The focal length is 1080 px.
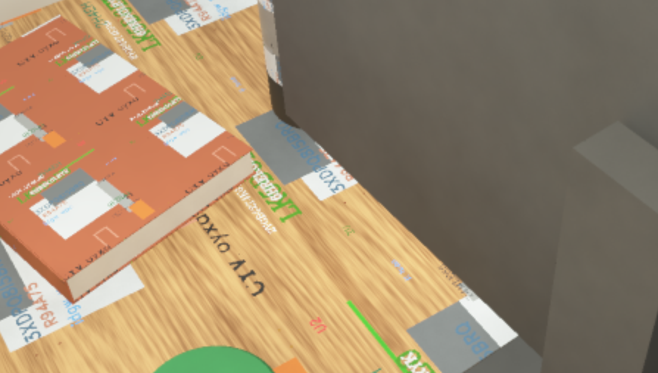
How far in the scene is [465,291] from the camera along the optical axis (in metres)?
0.729

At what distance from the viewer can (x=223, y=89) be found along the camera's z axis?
2.922ft

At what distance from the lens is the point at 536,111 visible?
1.572 feet

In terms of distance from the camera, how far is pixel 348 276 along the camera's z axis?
0.744 meters

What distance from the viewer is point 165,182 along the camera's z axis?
30.82 inches

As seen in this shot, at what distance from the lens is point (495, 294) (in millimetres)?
595

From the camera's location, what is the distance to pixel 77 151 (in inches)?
31.94

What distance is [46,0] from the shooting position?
98.3 cm

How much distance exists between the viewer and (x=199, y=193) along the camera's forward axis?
0.785 meters
